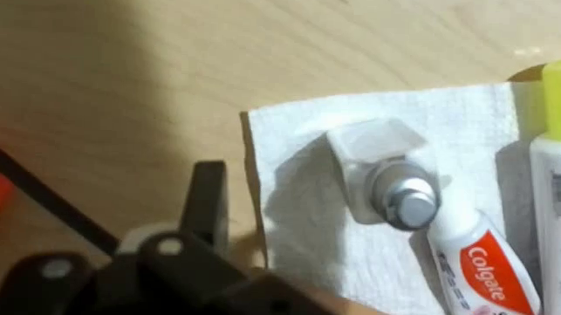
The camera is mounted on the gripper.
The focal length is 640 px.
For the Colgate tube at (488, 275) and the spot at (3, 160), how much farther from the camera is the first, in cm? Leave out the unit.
4.1
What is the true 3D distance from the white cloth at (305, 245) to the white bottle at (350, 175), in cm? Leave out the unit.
4.5
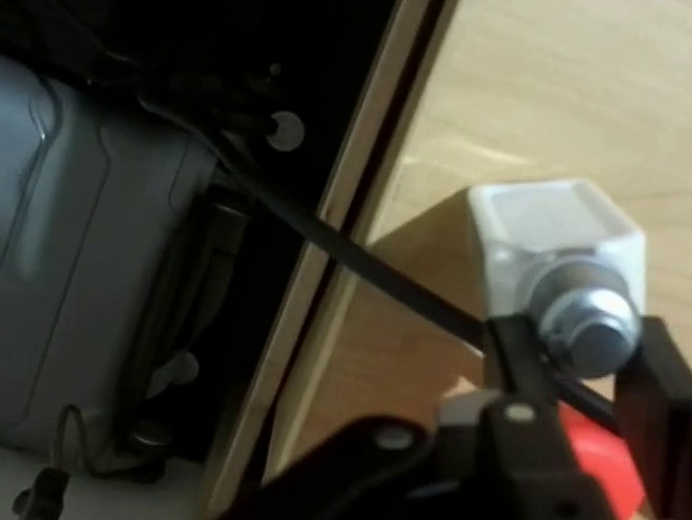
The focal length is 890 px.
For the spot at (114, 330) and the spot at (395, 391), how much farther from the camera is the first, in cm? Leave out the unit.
59.1
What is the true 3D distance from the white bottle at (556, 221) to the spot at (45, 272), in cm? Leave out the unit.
69.0
